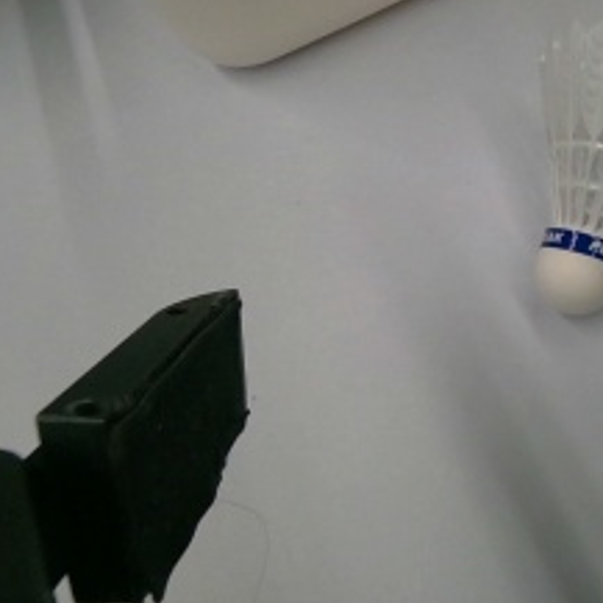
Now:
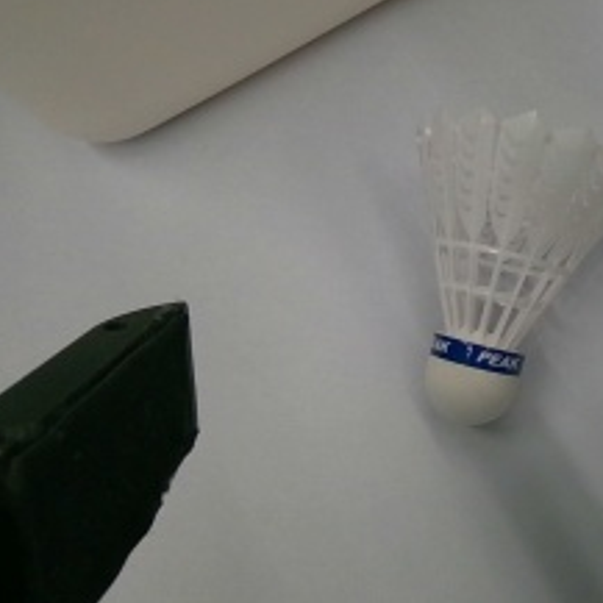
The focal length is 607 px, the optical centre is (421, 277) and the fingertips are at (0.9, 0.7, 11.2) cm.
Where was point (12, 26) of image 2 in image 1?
out of view
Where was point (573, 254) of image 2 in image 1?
out of view
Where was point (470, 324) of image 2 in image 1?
[582, 218]
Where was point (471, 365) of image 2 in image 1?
[583, 253]
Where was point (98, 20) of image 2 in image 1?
out of view
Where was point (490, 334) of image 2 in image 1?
[601, 227]
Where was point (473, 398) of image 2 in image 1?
[582, 286]
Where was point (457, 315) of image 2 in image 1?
[570, 210]
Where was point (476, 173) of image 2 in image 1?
[602, 77]
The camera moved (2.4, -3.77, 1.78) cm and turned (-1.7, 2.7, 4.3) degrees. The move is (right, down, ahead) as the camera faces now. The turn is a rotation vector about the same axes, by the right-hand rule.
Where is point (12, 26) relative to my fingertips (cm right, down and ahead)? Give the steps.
Match in image 1: out of view, so can't triangulate
Estimated depth ≈ 16.7 cm
Right of the camera ≈ -11.4 cm
Down from the camera ≈ -7.0 cm
From the fingertips = (right, down, depth) - fingertips = (-11.4, -7.0, 16.7) - (0.9, 0.7, 11.2) = (-12.3, -7.7, 5.5) cm
Would closing now pinch that exact spot? no
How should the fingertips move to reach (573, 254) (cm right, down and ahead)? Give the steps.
Match in image 1: out of view, so can't triangulate
Estimated depth ≈ 15.7 cm
Right of the camera = (x - centre x) * depth / focal length = (573 - 421) * 15.7 / 607 = 3.9 cm
Down from the camera = (y - centre y) * depth / focal length = (254 - 277) * 15.7 / 607 = -0.6 cm
From the fingertips = (right, down, depth) - fingertips = (3.9, -0.6, 15.7) - (0.9, 0.7, 11.2) = (3.0, -1.3, 4.5) cm
Would closing now pinch that exact spot? no
